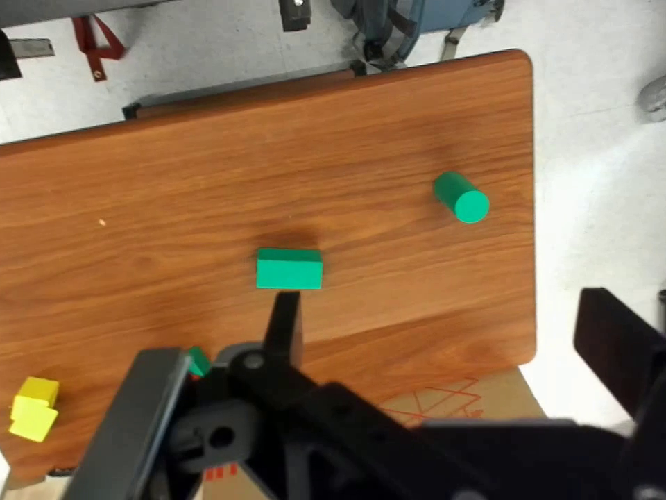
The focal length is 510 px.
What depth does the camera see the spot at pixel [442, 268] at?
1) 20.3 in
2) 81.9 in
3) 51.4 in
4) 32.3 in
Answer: 1)
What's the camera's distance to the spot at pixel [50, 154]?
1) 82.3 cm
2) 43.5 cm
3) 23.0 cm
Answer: 2)
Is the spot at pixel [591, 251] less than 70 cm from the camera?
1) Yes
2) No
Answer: 2)
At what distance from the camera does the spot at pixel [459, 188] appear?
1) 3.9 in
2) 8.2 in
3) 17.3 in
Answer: 3)
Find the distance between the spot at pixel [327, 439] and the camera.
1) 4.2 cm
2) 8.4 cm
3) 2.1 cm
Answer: 2)
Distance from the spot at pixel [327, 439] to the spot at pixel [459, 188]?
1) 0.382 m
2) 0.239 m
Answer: 1)
